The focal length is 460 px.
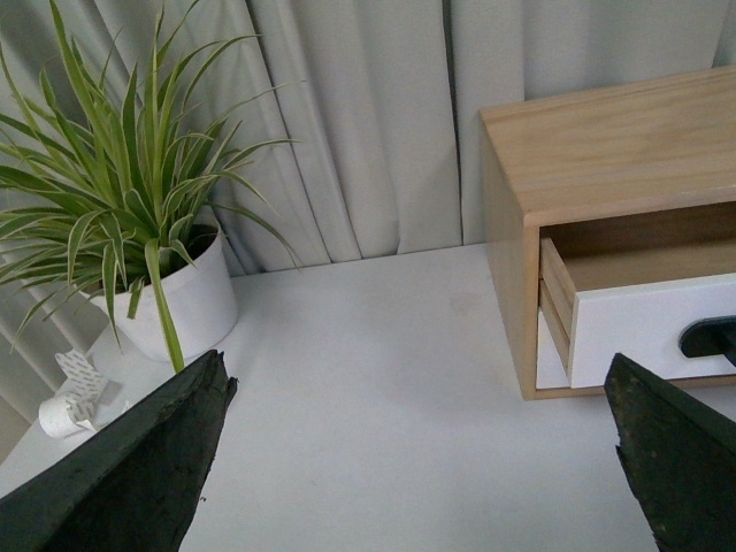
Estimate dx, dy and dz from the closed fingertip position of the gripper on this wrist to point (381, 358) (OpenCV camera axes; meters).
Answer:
(0.007, 0.067, 0.433)

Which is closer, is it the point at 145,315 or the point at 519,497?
the point at 519,497

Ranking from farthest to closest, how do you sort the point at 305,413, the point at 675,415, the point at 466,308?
the point at 466,308
the point at 305,413
the point at 675,415

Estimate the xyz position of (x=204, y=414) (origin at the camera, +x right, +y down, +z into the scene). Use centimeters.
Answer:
(-3.2, 2.6, 8.9)

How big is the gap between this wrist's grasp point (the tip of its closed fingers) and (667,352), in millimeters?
254

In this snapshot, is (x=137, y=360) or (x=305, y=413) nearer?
(x=305, y=413)

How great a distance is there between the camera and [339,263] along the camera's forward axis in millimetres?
716

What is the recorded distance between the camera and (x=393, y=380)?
0.50 m

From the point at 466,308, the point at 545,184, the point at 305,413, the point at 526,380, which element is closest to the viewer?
the point at 545,184

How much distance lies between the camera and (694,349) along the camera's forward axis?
0.27 meters

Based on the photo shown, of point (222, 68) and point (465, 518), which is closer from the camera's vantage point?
point (465, 518)

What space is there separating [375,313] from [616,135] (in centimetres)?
33.8

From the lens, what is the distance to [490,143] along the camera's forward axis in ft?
1.53

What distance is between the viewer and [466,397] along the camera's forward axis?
464mm

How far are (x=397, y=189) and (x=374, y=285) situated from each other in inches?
5.46

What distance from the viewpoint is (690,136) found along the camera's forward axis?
37.3 centimetres

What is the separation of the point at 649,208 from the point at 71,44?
60.4cm

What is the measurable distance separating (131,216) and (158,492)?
1.457 feet

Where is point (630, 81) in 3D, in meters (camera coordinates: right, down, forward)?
(0.300, -0.229, 0.518)

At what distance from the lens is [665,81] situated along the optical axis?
494 mm

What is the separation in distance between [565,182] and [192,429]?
0.34 m

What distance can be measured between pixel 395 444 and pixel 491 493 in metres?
0.10

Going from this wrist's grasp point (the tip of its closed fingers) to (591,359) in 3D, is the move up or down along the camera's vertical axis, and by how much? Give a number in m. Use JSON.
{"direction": "down", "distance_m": 0.028}

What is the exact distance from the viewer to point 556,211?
32.0cm

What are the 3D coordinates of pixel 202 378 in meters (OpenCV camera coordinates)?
(-0.031, 0.018, 0.087)

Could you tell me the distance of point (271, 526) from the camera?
39.5 cm

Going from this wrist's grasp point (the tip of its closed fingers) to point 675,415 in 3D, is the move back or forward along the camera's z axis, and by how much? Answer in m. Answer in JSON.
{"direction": "back", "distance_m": 0.024}
